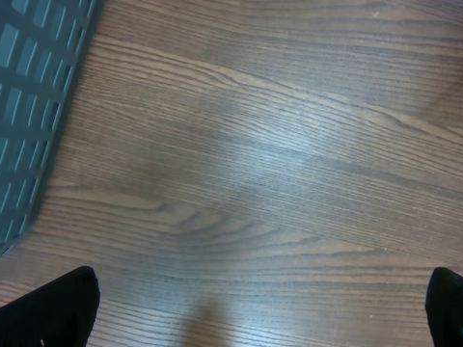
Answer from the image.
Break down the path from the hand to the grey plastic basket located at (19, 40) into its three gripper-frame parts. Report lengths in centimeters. Left 15.4 cm, then up 6.2 cm, then forward 14.9 cm.
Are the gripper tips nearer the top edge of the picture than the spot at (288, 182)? No.
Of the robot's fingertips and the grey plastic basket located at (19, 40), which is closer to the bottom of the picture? The robot's fingertips.
